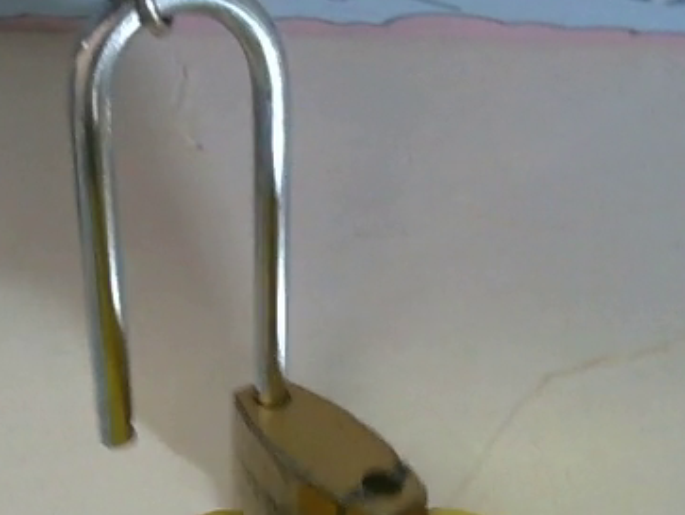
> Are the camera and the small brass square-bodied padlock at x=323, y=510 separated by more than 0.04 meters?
Yes.
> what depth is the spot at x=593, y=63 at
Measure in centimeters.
10.1 centimeters.
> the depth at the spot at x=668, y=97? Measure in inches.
3.9 inches.
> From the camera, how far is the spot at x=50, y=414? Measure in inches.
5.2 inches.
